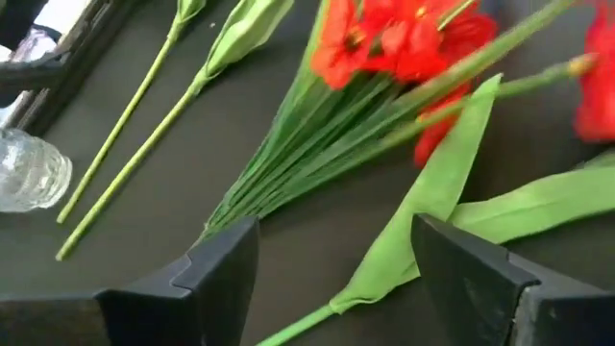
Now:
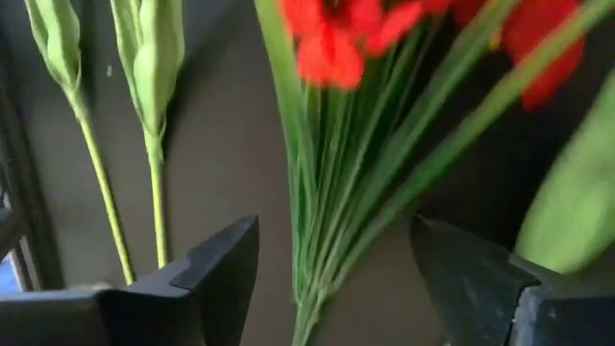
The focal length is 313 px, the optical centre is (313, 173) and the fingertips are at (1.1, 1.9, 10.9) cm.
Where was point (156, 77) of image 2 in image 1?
[237, 41]
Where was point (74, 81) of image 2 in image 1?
[187, 15]
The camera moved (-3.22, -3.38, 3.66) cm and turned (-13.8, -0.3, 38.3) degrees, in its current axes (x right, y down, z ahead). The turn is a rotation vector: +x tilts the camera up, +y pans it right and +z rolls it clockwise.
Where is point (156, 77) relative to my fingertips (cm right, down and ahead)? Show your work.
Same point in image 1: (237, 41)
Lens distortion: small
With the camera's turn undone = (237, 41) rotated by (13.8, 0.3, -38.3) degrees = (131, 36)
Disparity in y = 36 - 77 = -41 px
Pixels from centre = 36 - 173 = -137 px
Depth = (focal length * move down - pixels from centre * move ahead) / disparity = (313 * (-3.38) - (-137) * 3.66) / (-41) = (-1057.94 - (-501.42)) / (-41) = -556.52 / (-41) = 13.6 cm
Right of the camera = (x - centre x) * depth / focal length = (156 - 313) * 13.6 / 313 = -6.8 cm
Down from the camera = (y - centre y) * depth / focal length = (77 - 173) * 13.6 / 313 = -4.2 cm
From the fingertips = (right, down, depth) - fingertips = (-6.8, -4.2, 13.6) - (1.1, 1.9, 10.9) = (-7.9, -6.1, 2.7) cm
Is that point where the fingertips would close? no
